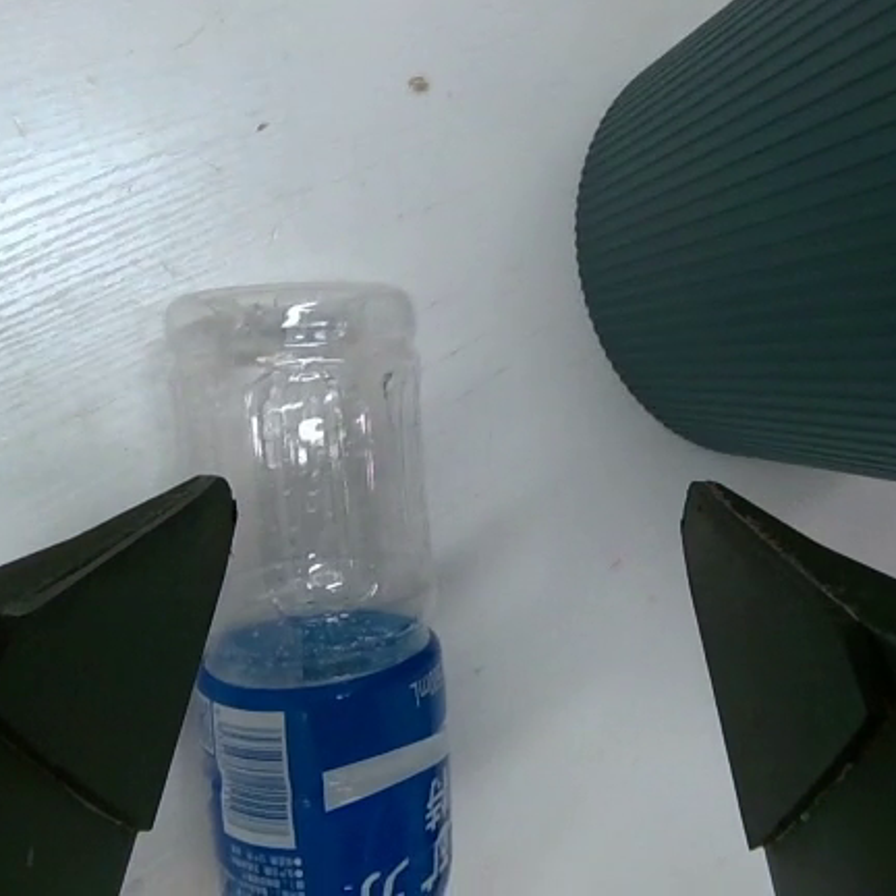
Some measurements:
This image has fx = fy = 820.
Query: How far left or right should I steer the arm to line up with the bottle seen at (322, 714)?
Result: Left: 31 mm
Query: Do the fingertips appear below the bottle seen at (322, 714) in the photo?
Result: No
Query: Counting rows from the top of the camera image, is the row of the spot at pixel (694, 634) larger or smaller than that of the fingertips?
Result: Larger
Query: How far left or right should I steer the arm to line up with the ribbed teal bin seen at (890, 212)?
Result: Right: 89 mm
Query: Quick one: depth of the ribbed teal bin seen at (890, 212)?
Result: 167 mm
